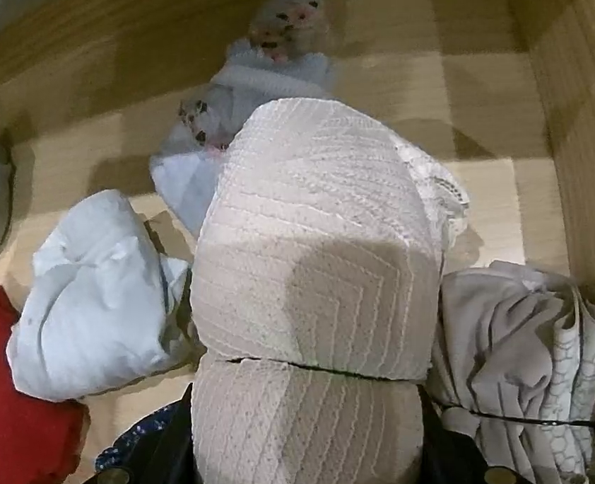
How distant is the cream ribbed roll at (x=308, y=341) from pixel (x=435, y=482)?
Close to 44 mm.
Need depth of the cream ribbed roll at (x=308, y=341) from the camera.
The cream ribbed roll at (x=308, y=341) sits about 94 mm away.
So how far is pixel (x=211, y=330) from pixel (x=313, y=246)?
About 32 mm.
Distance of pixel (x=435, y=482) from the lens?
83 mm or so.
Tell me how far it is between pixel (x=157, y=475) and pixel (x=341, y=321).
About 53 mm, straight-line.
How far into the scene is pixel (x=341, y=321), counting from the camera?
Roughly 95 mm.
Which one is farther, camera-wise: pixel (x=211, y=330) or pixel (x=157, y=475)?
That's pixel (x=211, y=330).
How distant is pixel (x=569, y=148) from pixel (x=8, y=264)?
Roughly 296 mm in a straight line.
